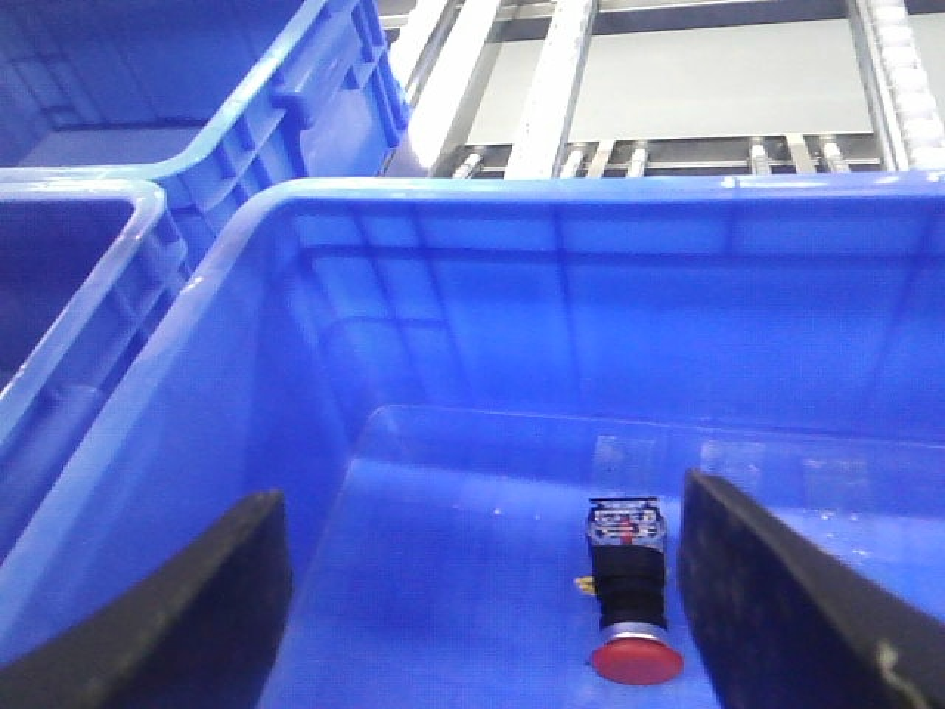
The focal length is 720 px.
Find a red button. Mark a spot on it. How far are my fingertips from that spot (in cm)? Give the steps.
Where the fingertips would meet: pixel (482, 535), depth ~ 11.7 cm
Red button: pixel (628, 660), depth ~ 29.6 cm
Forward = object depth - fingertip depth = 29.6 - 11.7 = 17.9 cm
Right of the fingertips ~ 6.0 cm
Down from the fingertips ~ 9.9 cm
Total distance = sqrt(forward**2 + right**2 + down**2) = sqrt(17.9**2 + 6.0**2 + 9.9**2) = 21.3 cm
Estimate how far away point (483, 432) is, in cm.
40.4
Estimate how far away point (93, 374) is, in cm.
29.3
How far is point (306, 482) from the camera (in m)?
0.363
